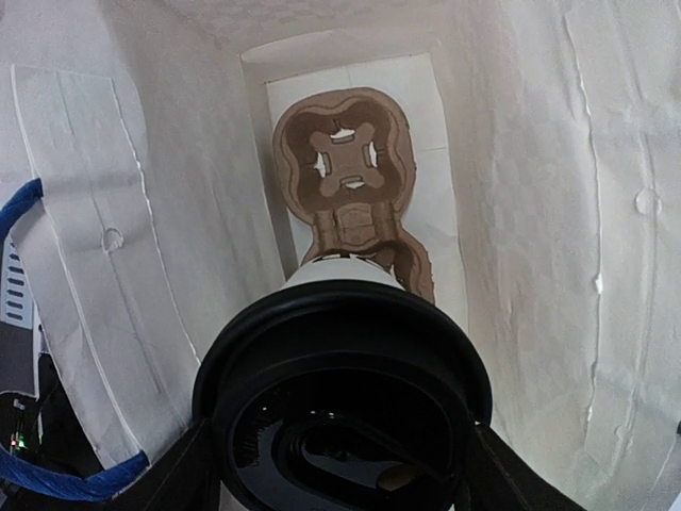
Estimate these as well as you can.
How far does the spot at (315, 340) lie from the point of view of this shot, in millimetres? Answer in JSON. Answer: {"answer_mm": 84}
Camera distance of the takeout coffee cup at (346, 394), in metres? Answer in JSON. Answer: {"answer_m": 0.083}
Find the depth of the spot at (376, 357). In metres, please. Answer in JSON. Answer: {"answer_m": 0.080}
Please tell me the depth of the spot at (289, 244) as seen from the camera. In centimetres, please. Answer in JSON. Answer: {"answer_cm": 32.8}
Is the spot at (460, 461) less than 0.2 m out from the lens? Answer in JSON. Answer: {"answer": true}
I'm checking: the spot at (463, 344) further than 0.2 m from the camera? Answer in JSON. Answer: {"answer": false}
